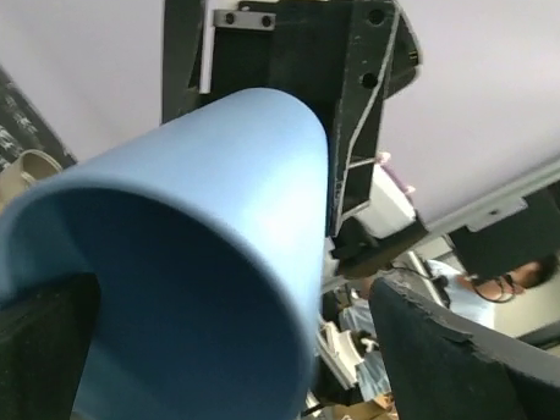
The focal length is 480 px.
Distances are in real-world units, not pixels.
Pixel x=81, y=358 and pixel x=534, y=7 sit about 847 mm from each other.
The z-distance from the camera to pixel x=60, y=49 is 770 mm.
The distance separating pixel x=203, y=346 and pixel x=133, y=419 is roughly 31 mm.
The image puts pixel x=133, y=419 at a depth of 128 mm.
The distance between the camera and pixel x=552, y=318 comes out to 4583 mm.
